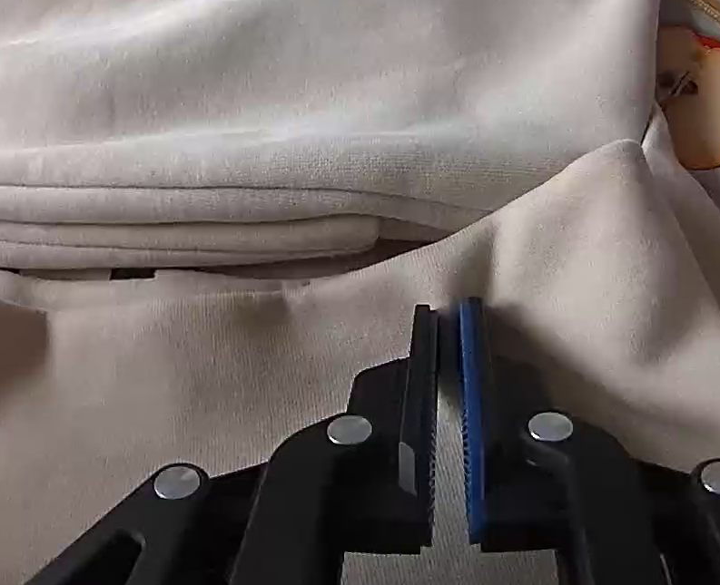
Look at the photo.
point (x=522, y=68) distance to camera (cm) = 16
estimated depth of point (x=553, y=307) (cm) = 12
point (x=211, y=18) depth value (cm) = 18
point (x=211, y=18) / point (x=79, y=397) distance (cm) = 13
